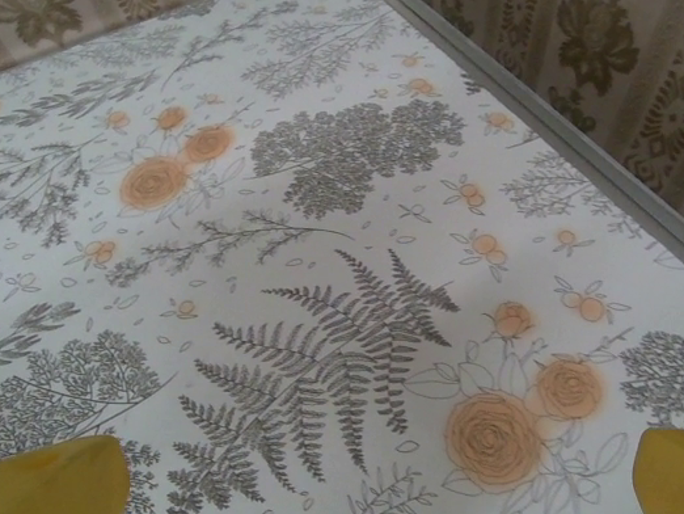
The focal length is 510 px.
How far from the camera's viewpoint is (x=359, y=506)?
0.666 feet

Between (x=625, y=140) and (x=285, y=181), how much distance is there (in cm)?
22.3

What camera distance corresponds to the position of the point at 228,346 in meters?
0.25

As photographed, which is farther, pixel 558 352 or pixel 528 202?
pixel 528 202

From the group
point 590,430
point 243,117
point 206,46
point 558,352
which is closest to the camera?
point 590,430

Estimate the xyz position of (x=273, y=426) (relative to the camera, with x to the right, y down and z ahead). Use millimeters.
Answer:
(-30, 74, 225)

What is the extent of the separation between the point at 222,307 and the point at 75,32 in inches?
12.11

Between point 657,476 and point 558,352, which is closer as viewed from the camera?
point 657,476

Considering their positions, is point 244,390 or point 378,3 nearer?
point 244,390

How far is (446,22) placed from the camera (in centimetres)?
43.0

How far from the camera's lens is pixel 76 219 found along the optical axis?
30.4 cm

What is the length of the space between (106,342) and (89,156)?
0.449 ft

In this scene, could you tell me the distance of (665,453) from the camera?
0.08 metres

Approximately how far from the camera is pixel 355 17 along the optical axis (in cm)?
38.7

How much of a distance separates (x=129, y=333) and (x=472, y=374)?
0.550ft

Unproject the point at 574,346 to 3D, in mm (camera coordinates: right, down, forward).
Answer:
(107, 41, 228)

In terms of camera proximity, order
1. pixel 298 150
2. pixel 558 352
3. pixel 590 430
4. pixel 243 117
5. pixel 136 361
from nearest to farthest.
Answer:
pixel 590 430 → pixel 558 352 → pixel 136 361 → pixel 298 150 → pixel 243 117

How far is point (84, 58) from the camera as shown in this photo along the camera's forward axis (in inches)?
15.38

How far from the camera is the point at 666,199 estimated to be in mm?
314

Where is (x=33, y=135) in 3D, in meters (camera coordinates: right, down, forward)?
(-0.204, -0.080, 0.350)

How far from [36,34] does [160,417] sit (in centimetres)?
34.3

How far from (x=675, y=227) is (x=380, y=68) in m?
0.22

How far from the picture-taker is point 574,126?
14.22 inches
